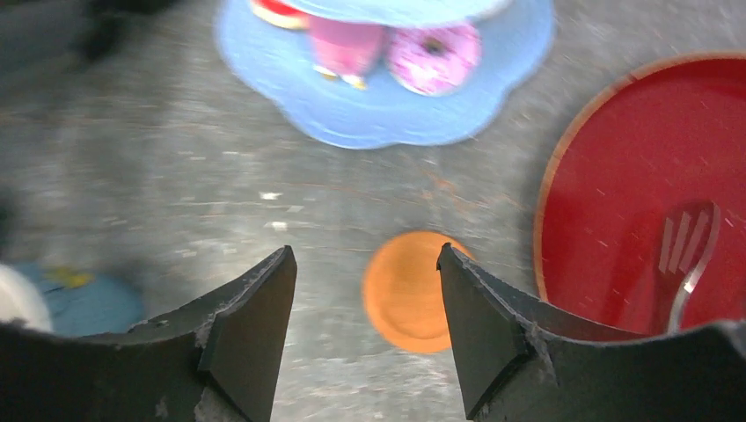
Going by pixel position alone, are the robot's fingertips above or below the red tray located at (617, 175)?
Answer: below
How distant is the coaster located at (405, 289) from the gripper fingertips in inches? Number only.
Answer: 5.6
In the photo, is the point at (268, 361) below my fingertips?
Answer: yes
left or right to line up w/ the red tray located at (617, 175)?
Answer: right
